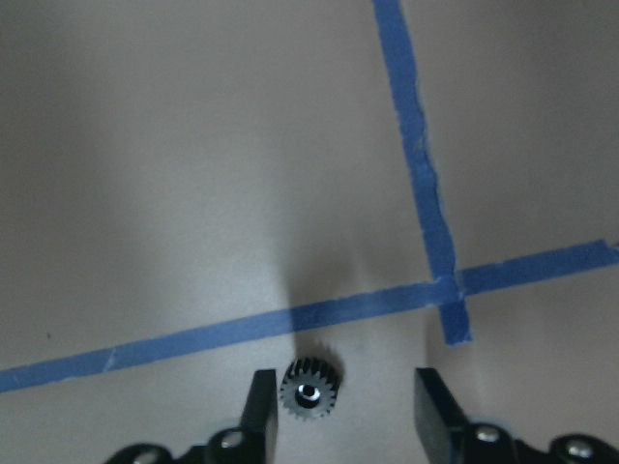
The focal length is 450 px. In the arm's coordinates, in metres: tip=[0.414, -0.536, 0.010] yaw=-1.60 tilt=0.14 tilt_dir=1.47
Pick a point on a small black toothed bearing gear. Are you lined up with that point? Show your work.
Small black toothed bearing gear: at (310, 384)
Going straight down, the gripper lands at: (347, 375)
Gap right in the image: about -0.013 m
Gap up in the image: about 0.000 m
Image right, in the arm's axes = (cos(yaw), sin(yaw)) = (cos(-1.60), sin(-1.60)) = (-0.029, -1.000)
Image up, in the arm's axes = (-sin(yaw), cos(yaw)) = (1.000, -0.029)
Move = gap right * image right + gap up * image up = -0.013 * (-0.029, -1.000) + 0.000 * (1.000, -0.029) = (0.000, 0.013) m
New position = tip + move = (0.414, -0.536) + (0.000, 0.013) = (0.414, -0.523) m
Length of the move = sqrt(0.000^2 + 0.013^2) = 0.013 m
Lined up (within 0.02 m)? 0.013 < 0.02, so yes
